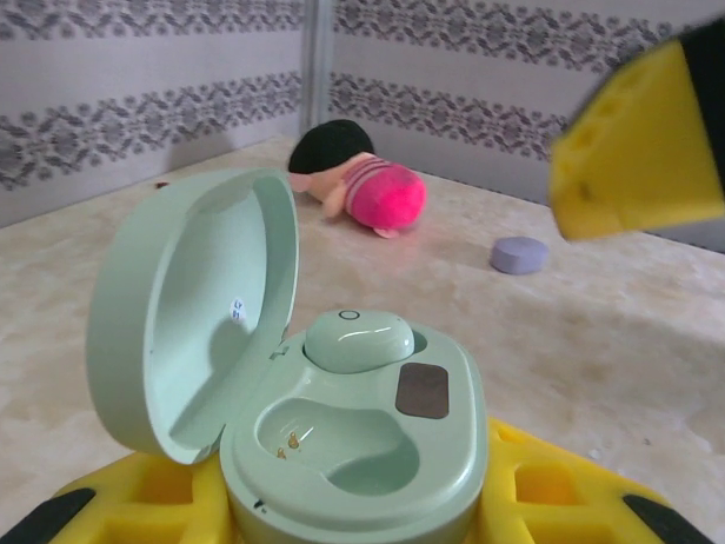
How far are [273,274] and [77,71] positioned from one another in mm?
512

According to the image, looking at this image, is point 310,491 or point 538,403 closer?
point 310,491

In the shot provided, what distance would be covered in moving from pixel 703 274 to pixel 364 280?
0.391 m

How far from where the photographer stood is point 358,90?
81.5cm

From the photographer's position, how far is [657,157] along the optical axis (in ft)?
0.453

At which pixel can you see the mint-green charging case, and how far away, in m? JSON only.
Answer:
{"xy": [358, 453], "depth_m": 0.068}

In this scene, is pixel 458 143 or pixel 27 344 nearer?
pixel 27 344

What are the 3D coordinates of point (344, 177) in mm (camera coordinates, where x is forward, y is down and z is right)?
(529, -108, -21)

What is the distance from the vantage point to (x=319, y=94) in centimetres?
83.5

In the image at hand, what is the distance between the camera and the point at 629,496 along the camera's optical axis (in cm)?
6.2

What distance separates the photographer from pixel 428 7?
70.5 cm

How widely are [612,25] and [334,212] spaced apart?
0.449 meters

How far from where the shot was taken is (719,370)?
38.2 cm

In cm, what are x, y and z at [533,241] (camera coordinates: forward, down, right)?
(49.6, -3.2, 18.2)

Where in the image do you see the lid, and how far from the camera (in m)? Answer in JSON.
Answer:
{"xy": [190, 306], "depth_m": 0.076}

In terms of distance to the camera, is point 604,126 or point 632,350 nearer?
point 604,126

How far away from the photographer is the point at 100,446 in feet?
0.858

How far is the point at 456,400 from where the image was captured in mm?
75

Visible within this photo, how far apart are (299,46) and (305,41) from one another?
15 mm
